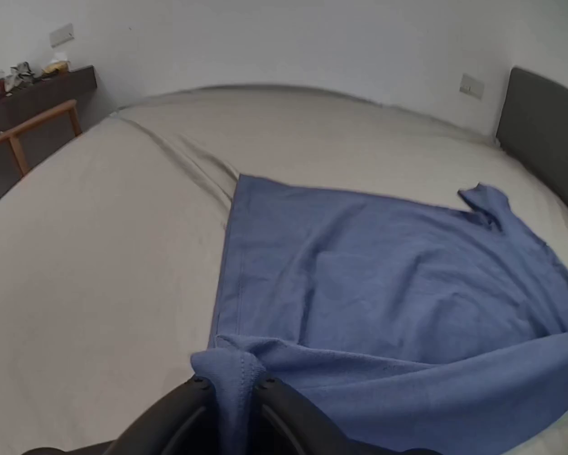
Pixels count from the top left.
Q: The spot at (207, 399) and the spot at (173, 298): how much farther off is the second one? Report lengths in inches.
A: Depth difference is 6.2 inches.
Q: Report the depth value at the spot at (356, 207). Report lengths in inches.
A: I'd estimate 15.1 inches.
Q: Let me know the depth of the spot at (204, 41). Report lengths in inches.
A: Its depth is about 38.4 inches.
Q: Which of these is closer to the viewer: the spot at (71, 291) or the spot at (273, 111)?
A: It looks like the spot at (71, 291) is nearer.
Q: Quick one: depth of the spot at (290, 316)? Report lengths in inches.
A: 8.9 inches or so.
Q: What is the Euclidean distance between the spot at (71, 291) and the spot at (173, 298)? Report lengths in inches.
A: They're about 5.1 inches apart.
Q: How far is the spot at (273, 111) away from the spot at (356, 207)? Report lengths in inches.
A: Roughly 21.8 inches.
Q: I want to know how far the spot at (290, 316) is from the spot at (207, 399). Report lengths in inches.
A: 6.2 inches
